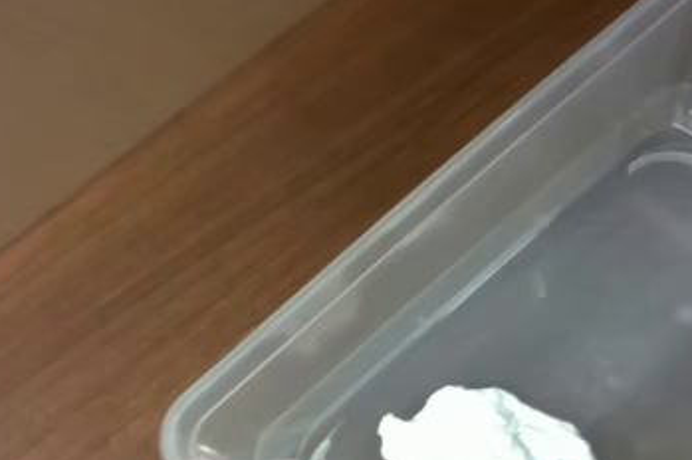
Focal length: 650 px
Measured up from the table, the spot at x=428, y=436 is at 2.7 centimetres.
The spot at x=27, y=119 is 6.6 centimetres above the table.
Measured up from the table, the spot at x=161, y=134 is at 0.0 centimetres.
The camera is 31.6 centimetres above the table.
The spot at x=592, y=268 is 0.0 centimetres above the table.
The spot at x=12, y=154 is 5.4 centimetres above the table.
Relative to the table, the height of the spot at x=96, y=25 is 8.7 centimetres.
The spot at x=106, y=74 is 5.8 centimetres above the table.
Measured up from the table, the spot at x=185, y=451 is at 9.8 centimetres.
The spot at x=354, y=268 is 9.8 centimetres above the table.
